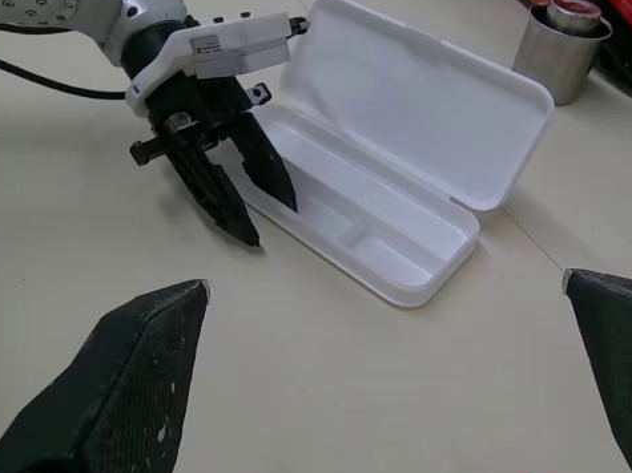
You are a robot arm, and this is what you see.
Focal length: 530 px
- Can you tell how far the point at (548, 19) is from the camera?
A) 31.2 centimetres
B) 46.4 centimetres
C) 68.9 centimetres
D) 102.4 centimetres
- B)
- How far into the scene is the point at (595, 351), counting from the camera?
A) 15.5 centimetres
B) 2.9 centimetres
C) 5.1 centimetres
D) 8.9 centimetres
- D)
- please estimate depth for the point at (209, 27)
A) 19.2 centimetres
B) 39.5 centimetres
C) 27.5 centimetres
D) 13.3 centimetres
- C)
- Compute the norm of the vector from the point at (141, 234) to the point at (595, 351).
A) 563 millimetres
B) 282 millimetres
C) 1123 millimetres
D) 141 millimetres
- B)
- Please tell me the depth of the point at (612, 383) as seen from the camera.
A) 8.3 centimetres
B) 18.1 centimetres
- A)
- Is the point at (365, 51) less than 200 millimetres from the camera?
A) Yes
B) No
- B)
